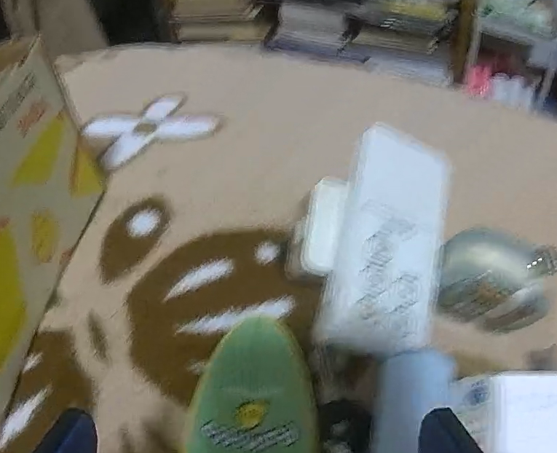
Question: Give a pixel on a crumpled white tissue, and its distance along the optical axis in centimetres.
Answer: crumpled white tissue not visible

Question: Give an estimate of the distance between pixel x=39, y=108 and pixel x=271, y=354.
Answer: 17.0 cm

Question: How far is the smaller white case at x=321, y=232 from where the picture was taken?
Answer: 20.8 cm

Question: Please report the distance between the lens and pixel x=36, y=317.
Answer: 21.7 cm

